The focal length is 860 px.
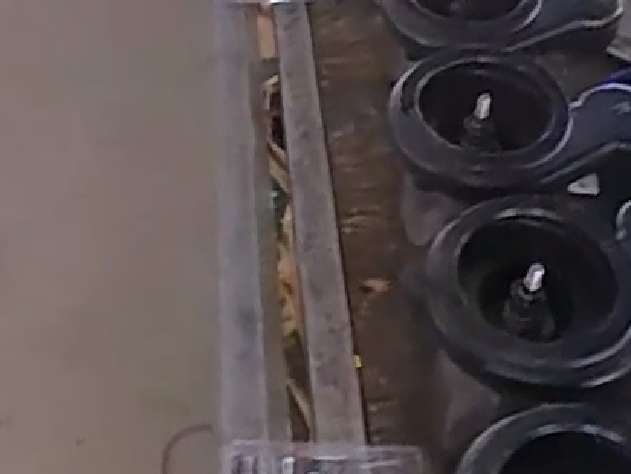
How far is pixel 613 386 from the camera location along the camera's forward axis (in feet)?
2.12

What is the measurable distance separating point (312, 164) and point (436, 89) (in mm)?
214

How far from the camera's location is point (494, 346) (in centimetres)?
47.2

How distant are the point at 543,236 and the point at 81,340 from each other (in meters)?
1.43

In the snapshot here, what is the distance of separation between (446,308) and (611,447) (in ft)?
0.35

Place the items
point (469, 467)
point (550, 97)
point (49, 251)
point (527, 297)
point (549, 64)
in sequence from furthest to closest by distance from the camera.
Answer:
point (49, 251) > point (549, 64) > point (550, 97) > point (527, 297) > point (469, 467)

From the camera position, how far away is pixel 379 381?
0.65m

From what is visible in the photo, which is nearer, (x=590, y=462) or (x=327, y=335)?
(x=590, y=462)

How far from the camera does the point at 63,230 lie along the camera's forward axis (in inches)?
70.45

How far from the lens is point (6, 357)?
1864 millimetres

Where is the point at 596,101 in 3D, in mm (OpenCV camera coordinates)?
(183, -89, 571)

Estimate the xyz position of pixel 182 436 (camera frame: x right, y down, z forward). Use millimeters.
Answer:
(-216, 322, 1403)

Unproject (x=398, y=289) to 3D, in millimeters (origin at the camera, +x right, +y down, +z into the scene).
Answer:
(65, 41, 695)

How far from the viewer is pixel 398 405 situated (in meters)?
0.64

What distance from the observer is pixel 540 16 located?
62.2 cm

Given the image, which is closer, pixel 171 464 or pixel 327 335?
pixel 327 335

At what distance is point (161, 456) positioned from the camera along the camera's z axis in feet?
4.61

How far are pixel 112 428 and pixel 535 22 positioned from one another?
1.16 m

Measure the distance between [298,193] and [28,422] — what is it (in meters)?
1.44

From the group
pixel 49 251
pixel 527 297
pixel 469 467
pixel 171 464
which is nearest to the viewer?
pixel 469 467

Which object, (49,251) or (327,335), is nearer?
(327,335)

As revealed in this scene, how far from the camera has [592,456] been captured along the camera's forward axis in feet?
1.40

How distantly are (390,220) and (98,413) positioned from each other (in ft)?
3.45
